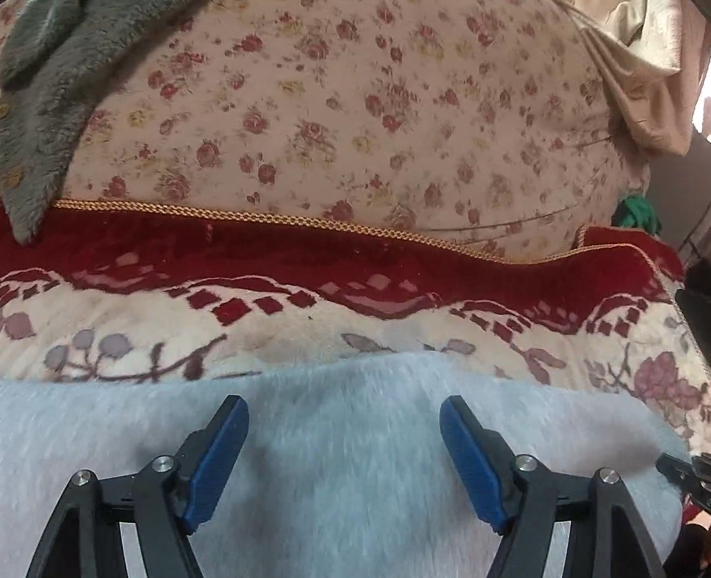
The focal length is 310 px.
Seen from the camera, point (277, 209) lies at a depth of 0.323 metres.
The distance from the camera to the pants near (346, 507) is 0.106 metres.
Judging by eye, point (451, 166) is 0.364 metres from the camera.
Depth-wise, of point (308, 262) and point (490, 159), the nearer is point (308, 262).
The distance from the camera to point (90, 276) is 0.226 metres.
